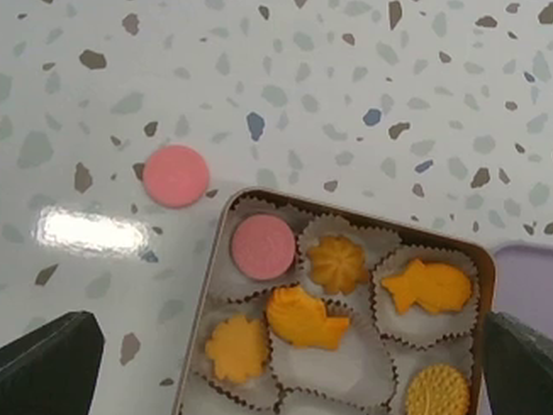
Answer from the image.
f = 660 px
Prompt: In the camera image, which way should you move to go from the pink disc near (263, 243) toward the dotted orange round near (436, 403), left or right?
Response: right

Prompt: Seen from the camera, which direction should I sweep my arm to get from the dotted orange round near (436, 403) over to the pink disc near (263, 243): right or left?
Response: left

